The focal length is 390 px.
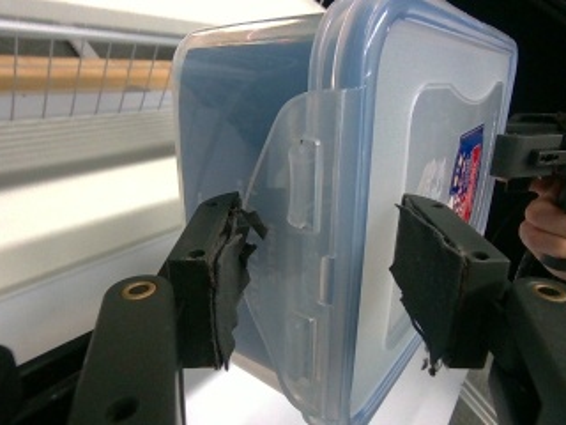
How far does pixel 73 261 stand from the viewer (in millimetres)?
278

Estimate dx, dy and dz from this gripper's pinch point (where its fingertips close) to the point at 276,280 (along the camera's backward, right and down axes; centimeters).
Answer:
(-0.7, -1.2, 1.4)

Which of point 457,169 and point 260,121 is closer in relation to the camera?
point 260,121

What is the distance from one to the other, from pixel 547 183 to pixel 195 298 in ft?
0.947

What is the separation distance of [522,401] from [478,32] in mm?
166

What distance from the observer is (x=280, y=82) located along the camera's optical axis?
0.107m

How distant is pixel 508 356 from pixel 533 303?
1.1cm

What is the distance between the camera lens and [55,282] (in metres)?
0.274

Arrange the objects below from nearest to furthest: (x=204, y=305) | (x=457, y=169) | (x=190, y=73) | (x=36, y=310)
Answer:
(x=204, y=305) → (x=190, y=73) → (x=457, y=169) → (x=36, y=310)

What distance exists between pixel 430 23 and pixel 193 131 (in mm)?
93

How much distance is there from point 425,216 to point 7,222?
29.4cm

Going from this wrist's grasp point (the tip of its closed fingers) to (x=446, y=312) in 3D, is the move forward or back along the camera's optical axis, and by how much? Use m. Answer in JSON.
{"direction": "back", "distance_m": 0.034}

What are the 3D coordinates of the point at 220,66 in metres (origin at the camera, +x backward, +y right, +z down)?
(-0.128, -0.021, -0.049)

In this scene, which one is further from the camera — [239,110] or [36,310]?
[36,310]

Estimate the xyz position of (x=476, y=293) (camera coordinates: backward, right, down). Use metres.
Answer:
(-0.074, 0.038, 0.016)

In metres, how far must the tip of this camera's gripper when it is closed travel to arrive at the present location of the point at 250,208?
0.024

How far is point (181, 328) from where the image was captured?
0.253 feet

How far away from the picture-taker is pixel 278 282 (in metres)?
0.120

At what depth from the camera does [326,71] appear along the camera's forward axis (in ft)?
0.293

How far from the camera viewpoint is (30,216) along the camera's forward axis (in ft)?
0.932

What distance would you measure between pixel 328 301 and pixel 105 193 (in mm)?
286

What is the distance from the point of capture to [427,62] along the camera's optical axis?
0.130 metres

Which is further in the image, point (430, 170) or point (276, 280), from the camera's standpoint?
point (430, 170)

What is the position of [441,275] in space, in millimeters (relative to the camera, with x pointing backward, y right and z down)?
(-81, 34, 13)

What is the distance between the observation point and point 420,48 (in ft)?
0.387

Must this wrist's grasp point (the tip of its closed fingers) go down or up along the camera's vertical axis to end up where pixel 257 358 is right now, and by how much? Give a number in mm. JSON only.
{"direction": "down", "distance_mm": 48}

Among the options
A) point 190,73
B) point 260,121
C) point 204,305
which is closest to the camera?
point 204,305
